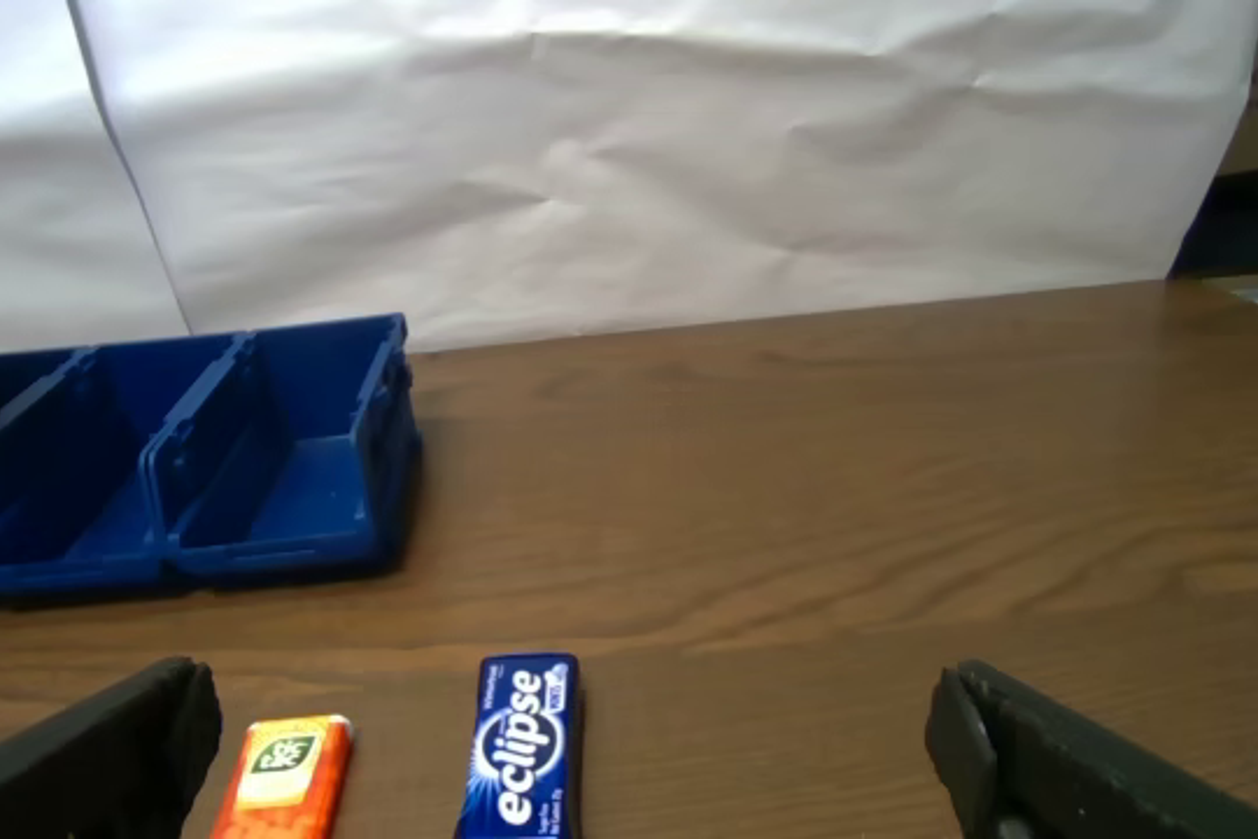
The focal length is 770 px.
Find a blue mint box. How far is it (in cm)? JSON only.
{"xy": [523, 795], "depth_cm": 24.6}
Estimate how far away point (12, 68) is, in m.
0.504
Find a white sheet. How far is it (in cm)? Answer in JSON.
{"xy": [506, 166], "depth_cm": 55.2}
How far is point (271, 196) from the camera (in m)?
0.552
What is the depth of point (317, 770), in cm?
26.8
